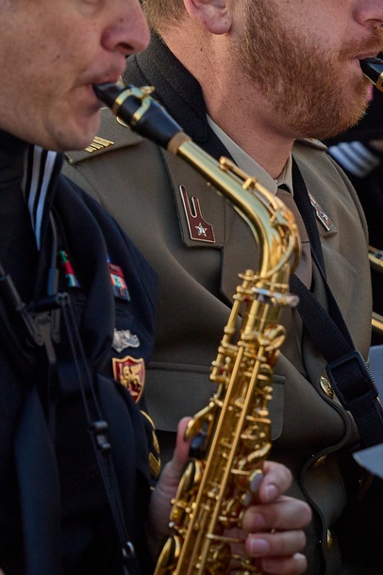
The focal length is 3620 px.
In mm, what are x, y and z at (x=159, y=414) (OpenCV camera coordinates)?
(-54, 217, 6204)

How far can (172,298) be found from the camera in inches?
245

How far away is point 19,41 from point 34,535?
0.72 m

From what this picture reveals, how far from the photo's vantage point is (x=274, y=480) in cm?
534

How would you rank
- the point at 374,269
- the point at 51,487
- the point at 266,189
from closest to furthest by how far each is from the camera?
the point at 51,487 < the point at 266,189 < the point at 374,269

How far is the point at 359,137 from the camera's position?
316 inches

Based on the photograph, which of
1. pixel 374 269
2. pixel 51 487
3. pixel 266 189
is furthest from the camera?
pixel 374 269

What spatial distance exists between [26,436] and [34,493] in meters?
0.12

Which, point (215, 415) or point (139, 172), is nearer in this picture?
point (215, 415)

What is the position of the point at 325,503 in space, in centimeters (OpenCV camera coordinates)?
(23, 38, 634)

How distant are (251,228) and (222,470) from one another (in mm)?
589

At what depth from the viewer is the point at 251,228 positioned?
5.87 m

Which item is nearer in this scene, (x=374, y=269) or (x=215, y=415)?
(x=215, y=415)

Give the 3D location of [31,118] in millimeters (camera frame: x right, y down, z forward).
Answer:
(-228, -241, 5162)

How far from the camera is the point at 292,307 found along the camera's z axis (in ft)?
20.0

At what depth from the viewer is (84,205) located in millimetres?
5684

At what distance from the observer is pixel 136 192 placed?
6455mm

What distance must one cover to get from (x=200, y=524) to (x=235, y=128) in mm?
1406

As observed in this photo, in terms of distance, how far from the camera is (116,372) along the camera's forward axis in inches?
224

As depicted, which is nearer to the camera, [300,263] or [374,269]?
[300,263]

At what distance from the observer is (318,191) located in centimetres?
726

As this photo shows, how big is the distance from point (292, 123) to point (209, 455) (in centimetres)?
129

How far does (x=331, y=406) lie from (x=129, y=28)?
4.07 ft
